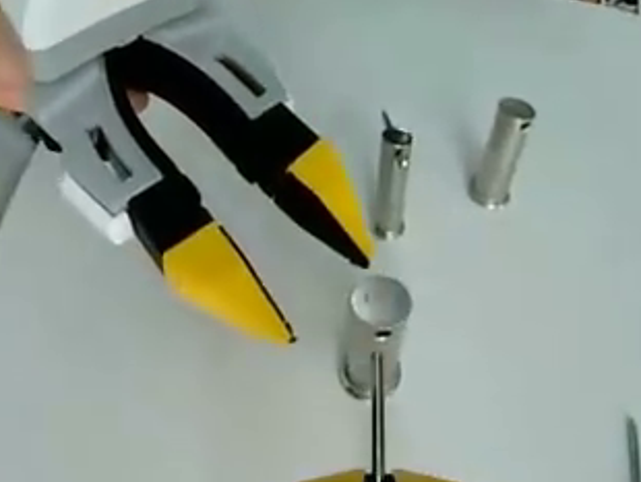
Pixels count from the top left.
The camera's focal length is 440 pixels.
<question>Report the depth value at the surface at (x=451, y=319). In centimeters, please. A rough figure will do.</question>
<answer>Close to 20 centimeters.</answer>
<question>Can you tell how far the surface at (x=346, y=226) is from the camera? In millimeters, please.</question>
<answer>It's roughly 160 millimeters from the lens.</answer>
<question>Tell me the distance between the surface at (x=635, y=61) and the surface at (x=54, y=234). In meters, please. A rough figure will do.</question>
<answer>About 0.59 meters apart.</answer>
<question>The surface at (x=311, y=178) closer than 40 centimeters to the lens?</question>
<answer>Yes.</answer>
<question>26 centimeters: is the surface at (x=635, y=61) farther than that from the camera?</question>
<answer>Yes.</answer>
